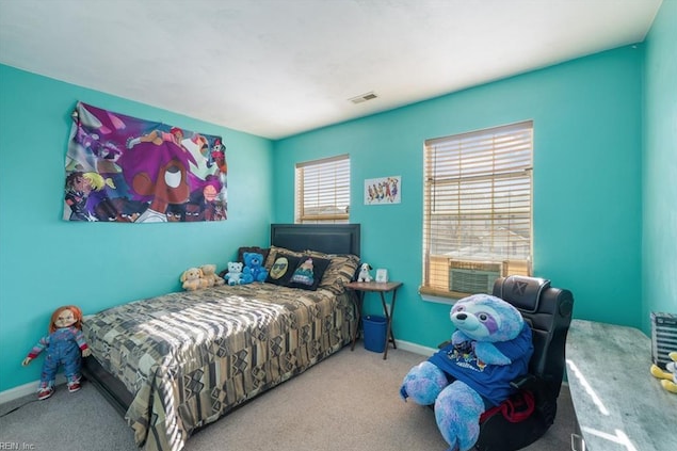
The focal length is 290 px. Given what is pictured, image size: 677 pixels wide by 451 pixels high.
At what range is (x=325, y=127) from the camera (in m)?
3.90

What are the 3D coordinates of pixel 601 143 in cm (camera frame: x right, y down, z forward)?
(199, -62, 221)

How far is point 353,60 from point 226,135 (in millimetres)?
2243

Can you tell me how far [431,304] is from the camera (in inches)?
119

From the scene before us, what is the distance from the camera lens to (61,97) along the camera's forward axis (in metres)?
2.58

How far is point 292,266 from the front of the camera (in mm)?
3526

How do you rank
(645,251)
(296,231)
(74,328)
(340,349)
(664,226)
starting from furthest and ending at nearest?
(296,231)
(340,349)
(74,328)
(645,251)
(664,226)

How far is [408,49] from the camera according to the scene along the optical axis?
2162 mm

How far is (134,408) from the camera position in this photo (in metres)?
1.66

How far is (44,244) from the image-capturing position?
2.52m

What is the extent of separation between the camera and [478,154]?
9.19 feet

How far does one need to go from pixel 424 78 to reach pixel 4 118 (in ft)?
11.3

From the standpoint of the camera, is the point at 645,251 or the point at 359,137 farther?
the point at 359,137

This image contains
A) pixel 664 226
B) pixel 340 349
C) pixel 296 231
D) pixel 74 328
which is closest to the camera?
pixel 664 226

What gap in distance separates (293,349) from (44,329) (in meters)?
2.12

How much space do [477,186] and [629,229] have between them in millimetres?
1116

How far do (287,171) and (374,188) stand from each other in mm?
1525

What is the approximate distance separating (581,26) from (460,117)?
41.7 inches

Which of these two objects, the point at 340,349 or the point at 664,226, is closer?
the point at 664,226

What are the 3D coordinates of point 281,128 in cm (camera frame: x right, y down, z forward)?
(-76, -131, 395)

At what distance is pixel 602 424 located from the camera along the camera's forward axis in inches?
38.3

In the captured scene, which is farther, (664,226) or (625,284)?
(625,284)

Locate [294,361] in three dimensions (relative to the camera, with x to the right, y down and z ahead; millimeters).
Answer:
(-388, 1213, 2613)
